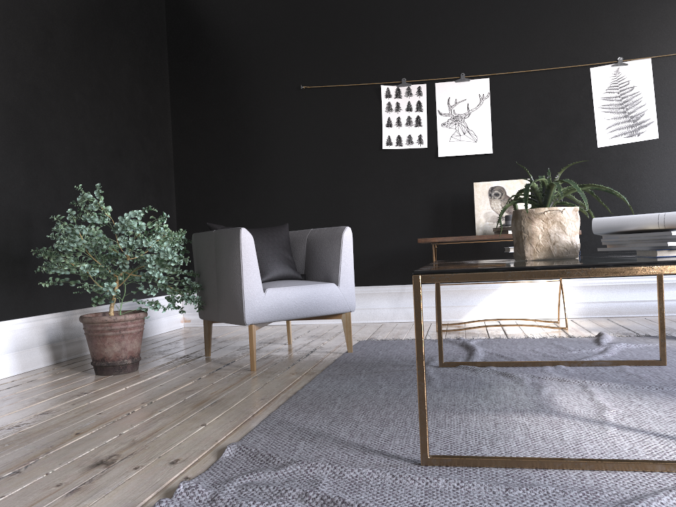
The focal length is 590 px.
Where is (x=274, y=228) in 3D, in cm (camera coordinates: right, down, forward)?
(-42, -17, 387)

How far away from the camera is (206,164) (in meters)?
5.58

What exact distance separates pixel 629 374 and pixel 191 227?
408 centimetres

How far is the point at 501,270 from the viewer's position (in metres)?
1.62

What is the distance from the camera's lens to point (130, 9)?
5.04 m

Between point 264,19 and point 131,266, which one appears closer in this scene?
point 131,266

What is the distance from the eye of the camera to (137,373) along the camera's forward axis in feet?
11.0

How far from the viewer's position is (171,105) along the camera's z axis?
5.64 meters

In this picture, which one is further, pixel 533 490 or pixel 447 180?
pixel 447 180

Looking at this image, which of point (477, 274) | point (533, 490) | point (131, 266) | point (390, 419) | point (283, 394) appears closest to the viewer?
point (533, 490)

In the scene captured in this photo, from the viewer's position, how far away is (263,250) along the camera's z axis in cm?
363

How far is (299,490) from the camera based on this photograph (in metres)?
1.49

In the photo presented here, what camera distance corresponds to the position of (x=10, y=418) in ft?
8.11

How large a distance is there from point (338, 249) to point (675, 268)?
7.53ft

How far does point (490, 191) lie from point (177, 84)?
10.2ft

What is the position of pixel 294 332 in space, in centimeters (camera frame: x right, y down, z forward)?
(-36, 65, 483)

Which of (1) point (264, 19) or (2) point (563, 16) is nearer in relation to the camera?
(2) point (563, 16)

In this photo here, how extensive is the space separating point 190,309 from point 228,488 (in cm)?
419

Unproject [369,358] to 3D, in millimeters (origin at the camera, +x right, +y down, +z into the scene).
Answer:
(185, 615, 3439)

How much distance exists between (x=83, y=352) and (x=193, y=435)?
93.6 inches

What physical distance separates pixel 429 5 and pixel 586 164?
6.28 feet

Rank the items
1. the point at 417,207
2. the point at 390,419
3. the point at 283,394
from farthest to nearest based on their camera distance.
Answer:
the point at 417,207 → the point at 283,394 → the point at 390,419

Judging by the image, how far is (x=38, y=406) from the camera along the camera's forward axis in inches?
105
